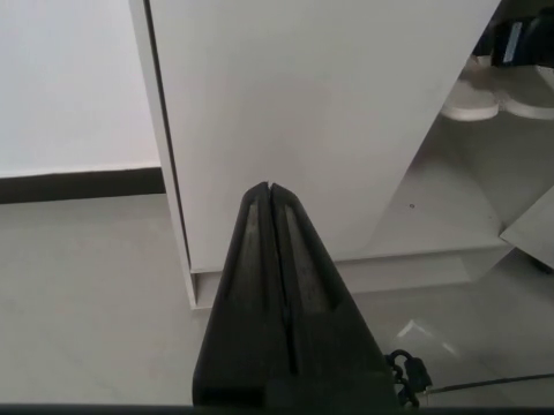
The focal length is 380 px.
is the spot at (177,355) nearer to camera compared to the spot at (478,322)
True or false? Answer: true
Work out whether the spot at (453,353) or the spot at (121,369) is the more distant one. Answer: the spot at (453,353)
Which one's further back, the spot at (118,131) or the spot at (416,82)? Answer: the spot at (118,131)
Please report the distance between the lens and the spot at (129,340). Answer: 0.510 m
